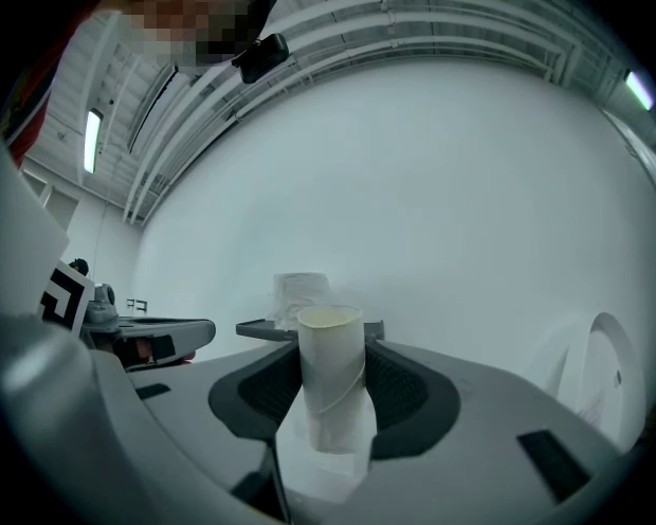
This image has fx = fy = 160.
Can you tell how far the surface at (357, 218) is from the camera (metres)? 0.368 m.
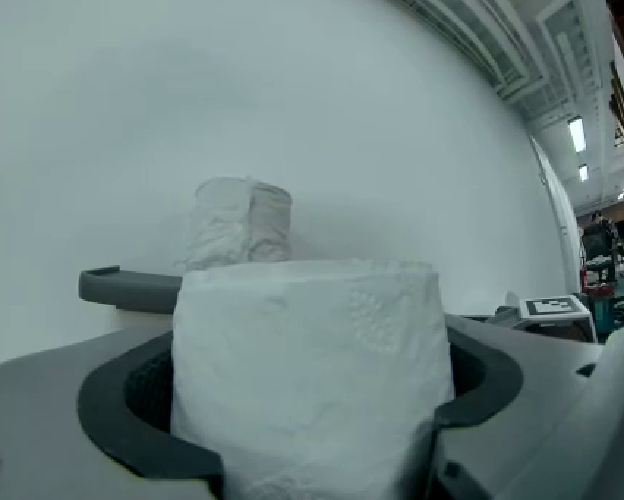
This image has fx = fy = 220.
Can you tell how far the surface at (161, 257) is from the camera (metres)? 0.232 m.
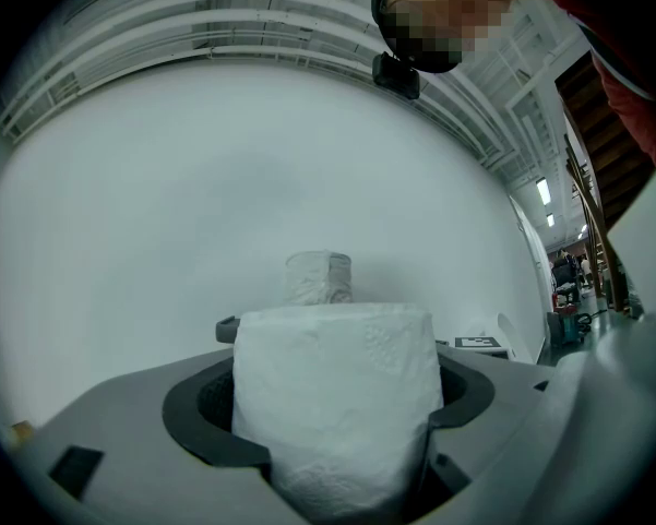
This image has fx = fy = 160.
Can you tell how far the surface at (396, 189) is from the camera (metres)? 0.495 m.
